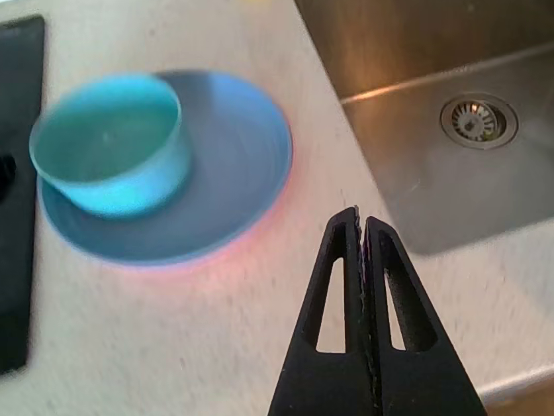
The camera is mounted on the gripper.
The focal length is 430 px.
Question: Someone sharing the camera's viewpoint is told to glance toward the small teal bowl at (110,146). With 12 o'clock straight ahead, should they glance nearer 9 o'clock or 3 o'clock? Return JSON.
Answer: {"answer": "9 o'clock"}

Question: Is a rightward sweep from the image centre the one that risks meeting the small teal bowl at (110,146)? Return JSON.
Answer: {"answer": "no"}

